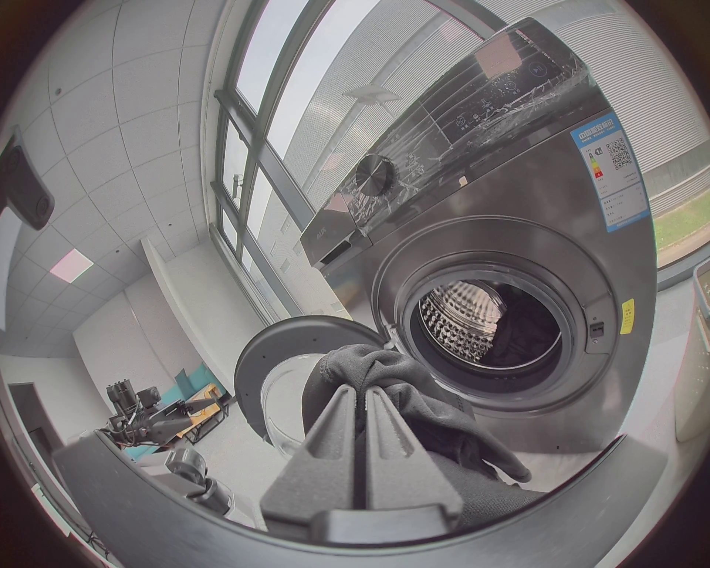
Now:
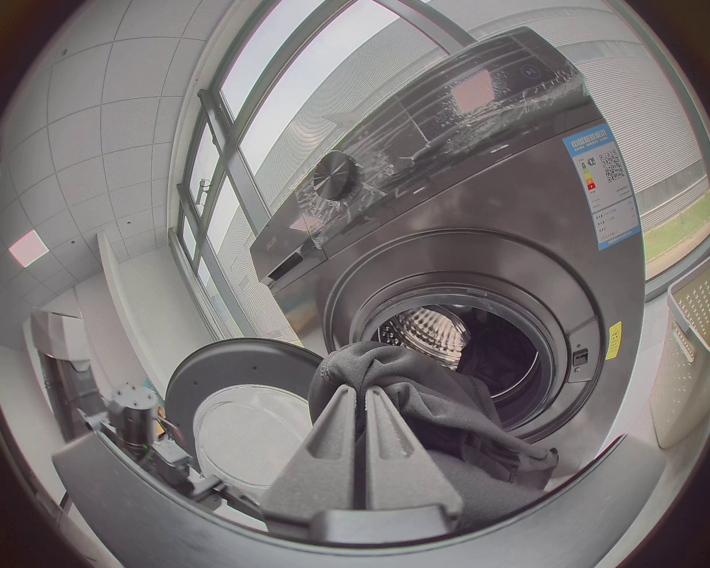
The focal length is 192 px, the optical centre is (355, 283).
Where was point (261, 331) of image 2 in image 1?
[305, 308]
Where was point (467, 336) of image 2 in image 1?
[503, 308]
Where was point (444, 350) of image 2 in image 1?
[482, 321]
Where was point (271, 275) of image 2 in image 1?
[322, 260]
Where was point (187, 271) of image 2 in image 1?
[231, 261]
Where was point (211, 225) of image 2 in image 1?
[249, 216]
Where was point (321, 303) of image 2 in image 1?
[368, 281]
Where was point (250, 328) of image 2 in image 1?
[295, 306]
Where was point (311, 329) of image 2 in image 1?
[356, 304]
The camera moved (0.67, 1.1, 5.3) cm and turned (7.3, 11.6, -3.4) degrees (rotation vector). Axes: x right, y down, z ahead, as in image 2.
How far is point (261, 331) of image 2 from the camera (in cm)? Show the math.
Same point in image 1: (305, 308)
Lens distortion: too large to triangulate
Depth ≈ 220.5 cm
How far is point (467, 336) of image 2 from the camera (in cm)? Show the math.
Same point in image 1: (503, 308)
Lens distortion: too large to triangulate
Depth ≈ 49.8 cm
